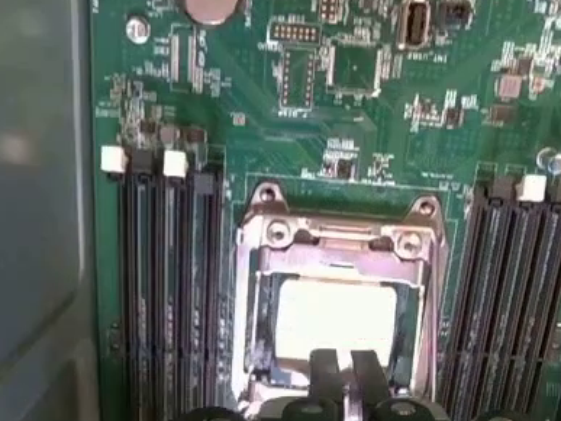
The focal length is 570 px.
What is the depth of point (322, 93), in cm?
19.0
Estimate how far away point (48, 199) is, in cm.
17.6
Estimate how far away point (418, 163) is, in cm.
19.6
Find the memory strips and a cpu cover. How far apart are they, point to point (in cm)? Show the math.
Memory strips: at (535, 272), depth ≈ 20.1 cm
Cpu cover: at (339, 240), depth ≈ 20.0 cm
Difference across the image ≈ 7.0 cm
Depth difference = 20.1 - 20.0 = 0.1 cm
Straight-line distance = √(difference across the image² + depth difference²) = √(7.0² + 0.1²) = 7.0 cm
